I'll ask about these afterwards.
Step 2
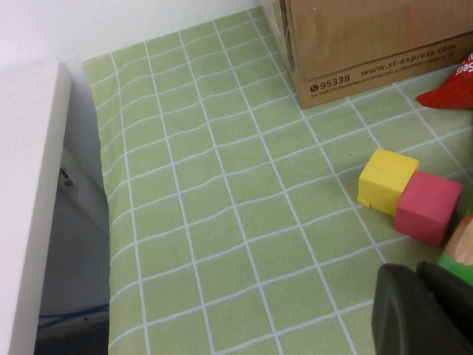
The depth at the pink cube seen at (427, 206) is 0.328 m.
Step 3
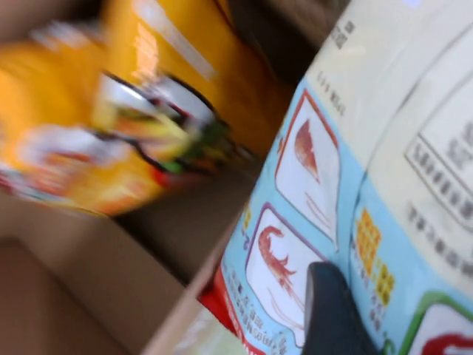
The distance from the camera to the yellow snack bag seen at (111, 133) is 0.244 m.
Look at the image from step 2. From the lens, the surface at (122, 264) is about 0.396 m away.
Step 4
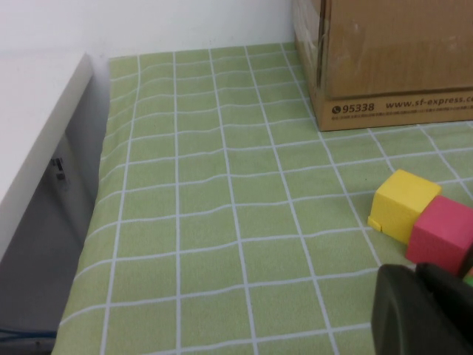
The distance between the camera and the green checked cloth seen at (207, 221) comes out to 0.361 m.
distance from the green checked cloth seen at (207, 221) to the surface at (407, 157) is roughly 0.193 m
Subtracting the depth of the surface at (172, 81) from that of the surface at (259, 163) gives -0.127 m.
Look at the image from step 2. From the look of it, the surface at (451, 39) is 0.429 m from the camera.
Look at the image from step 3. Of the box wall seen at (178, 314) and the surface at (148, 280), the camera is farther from the surface at (148, 280).
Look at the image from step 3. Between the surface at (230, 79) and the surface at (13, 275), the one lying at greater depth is the surface at (13, 275).
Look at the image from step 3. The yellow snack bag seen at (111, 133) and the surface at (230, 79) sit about 0.071 m from each other.
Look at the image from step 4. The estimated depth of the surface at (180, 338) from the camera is 0.286 m.
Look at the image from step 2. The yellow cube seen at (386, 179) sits 0.349 m from the camera.
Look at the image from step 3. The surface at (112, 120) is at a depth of 0.239 m.
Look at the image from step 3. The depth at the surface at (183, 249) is 0.368 m.
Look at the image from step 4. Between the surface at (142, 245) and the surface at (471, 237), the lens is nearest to the surface at (471, 237).
